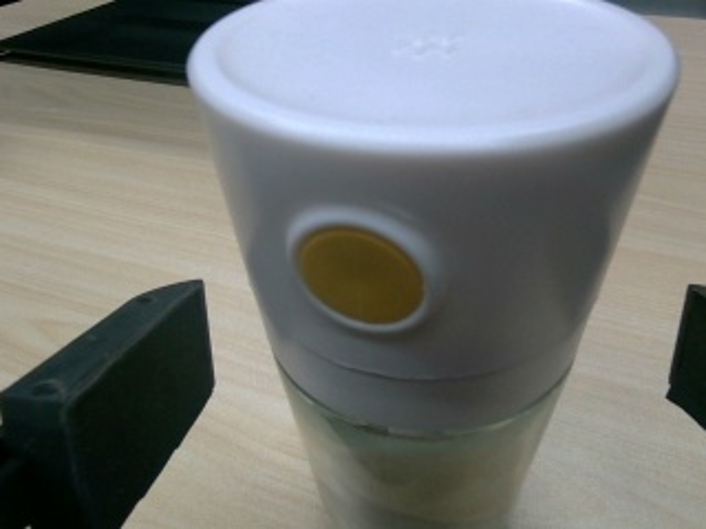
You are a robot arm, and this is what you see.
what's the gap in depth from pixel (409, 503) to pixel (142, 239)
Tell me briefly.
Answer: In this image, pixel (142, 239) is behind pixel (409, 503) by roughly 0.153 m.
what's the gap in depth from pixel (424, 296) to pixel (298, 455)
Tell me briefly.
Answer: In this image, pixel (298, 455) is behind pixel (424, 296) by roughly 0.106 m.
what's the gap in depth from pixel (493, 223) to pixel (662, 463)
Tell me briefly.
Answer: In this image, pixel (662, 463) is behind pixel (493, 223) by roughly 0.098 m.
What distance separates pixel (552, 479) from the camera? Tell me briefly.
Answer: Pixel (552, 479) lies at roughly 0.140 m from the camera.
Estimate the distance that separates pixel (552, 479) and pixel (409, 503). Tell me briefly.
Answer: The actual distance between pixel (552, 479) and pixel (409, 503) is close to 0.077 m.
